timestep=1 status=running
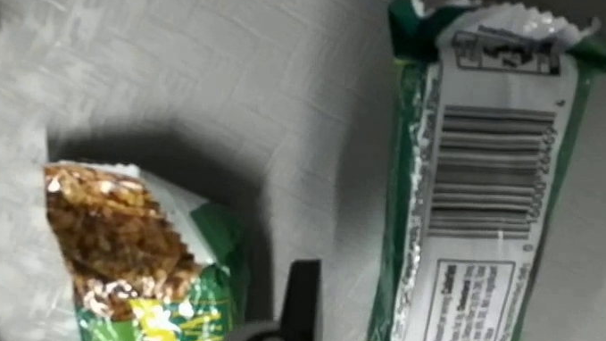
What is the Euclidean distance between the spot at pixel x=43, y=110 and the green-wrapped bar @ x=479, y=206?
~10.8 cm

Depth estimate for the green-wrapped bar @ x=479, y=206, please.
~14.5 cm

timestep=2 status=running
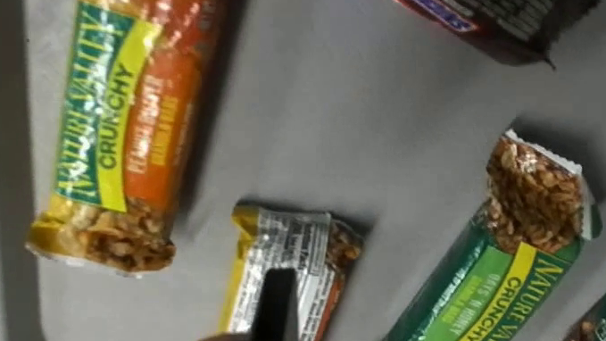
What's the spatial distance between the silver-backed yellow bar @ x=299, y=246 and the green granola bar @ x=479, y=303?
~7.7 cm

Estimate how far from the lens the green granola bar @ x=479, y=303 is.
~25.6 cm

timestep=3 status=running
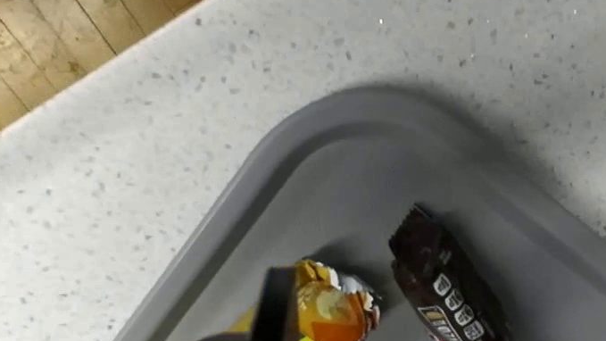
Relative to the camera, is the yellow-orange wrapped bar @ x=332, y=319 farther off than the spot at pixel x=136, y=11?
no

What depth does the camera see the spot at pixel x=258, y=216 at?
~27.5 cm

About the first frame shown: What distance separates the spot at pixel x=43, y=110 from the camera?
~16.6 cm

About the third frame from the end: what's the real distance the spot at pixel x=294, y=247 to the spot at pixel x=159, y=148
~4.6 cm

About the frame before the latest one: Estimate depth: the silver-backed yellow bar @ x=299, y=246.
~24.7 cm

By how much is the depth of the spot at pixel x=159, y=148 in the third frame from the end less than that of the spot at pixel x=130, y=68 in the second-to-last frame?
3.7 cm

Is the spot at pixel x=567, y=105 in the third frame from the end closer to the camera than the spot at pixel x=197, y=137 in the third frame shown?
yes

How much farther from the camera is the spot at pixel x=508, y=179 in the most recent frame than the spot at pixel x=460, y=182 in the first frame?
11.8 cm

